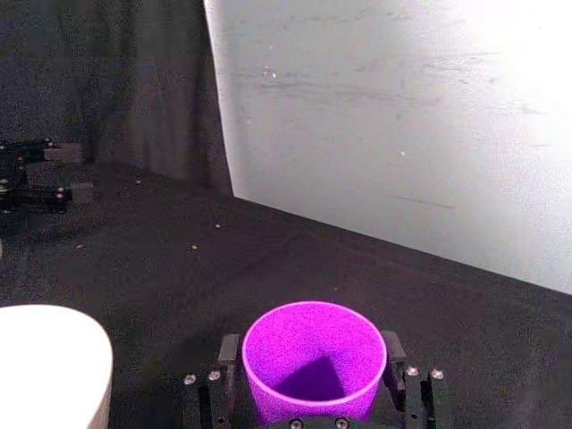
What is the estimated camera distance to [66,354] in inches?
7.48

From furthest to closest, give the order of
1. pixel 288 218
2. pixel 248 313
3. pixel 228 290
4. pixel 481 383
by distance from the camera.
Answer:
1. pixel 288 218
2. pixel 228 290
3. pixel 248 313
4. pixel 481 383

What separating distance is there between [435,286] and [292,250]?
15.6cm

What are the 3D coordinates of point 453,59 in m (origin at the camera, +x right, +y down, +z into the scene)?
(0.280, -0.259, 0.581)

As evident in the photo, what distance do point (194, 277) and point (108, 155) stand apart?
0.611 m

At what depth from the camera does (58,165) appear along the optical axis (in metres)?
0.767

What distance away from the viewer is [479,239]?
2.128 ft

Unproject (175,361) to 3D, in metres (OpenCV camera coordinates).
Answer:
(-0.083, 0.110, 0.263)

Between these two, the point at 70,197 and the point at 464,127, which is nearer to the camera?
the point at 70,197

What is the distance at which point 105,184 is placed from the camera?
0.654m

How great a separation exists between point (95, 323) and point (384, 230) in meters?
0.663

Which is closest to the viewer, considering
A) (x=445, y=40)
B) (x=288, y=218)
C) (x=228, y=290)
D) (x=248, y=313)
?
(x=248, y=313)

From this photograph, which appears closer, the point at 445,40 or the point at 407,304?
the point at 407,304

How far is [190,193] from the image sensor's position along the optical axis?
1.948ft

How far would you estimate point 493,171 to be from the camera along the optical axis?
1.959 ft

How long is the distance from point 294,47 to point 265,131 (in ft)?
0.685

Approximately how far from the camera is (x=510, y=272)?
63.3cm

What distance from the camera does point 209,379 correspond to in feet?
0.437

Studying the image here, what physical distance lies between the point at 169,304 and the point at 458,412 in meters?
0.245

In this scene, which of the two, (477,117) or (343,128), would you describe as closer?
(477,117)

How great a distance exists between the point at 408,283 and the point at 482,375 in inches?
4.29

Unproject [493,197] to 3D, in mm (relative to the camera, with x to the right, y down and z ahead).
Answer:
(364, -31, 610)

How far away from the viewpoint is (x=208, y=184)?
903 millimetres
